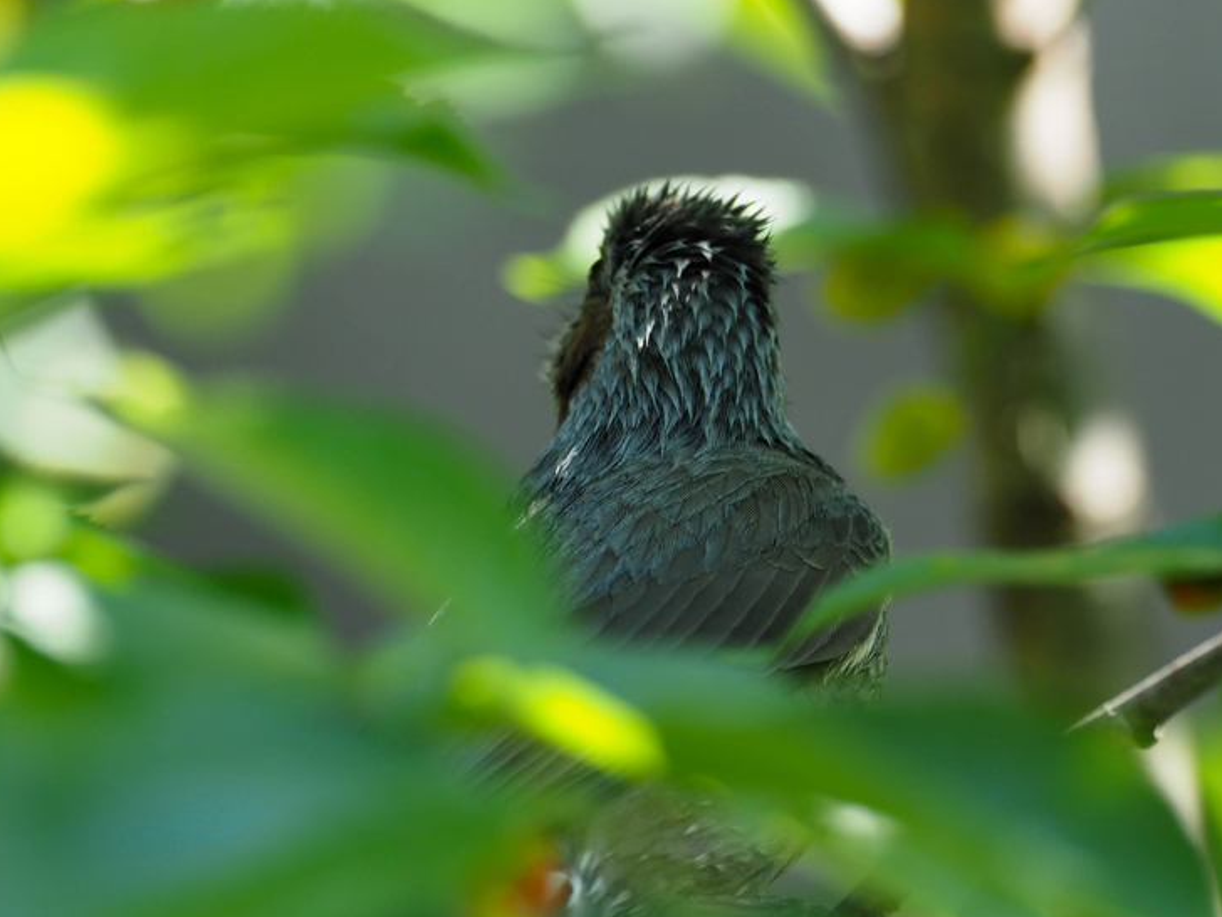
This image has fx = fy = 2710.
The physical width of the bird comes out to 75 millimetres.
